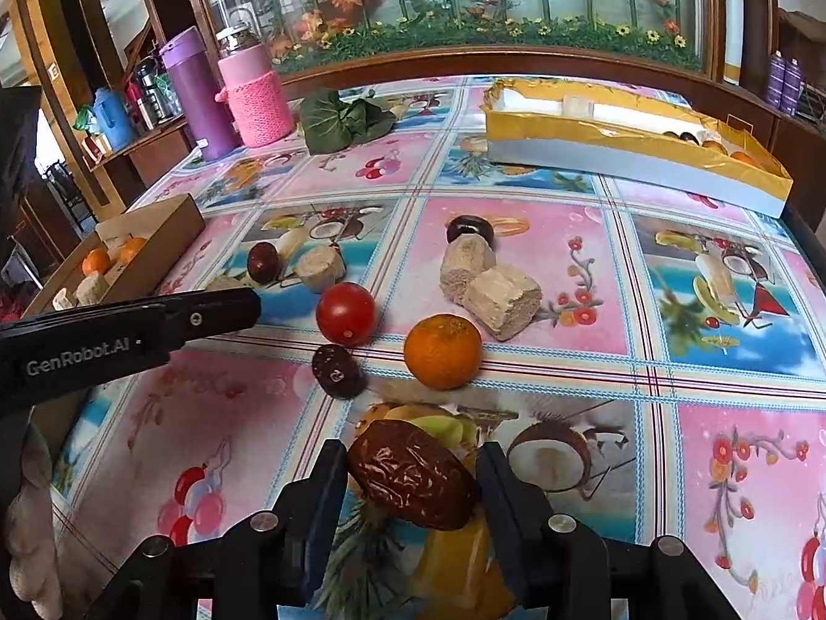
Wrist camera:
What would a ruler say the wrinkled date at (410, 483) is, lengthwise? around 4.5 centimeters
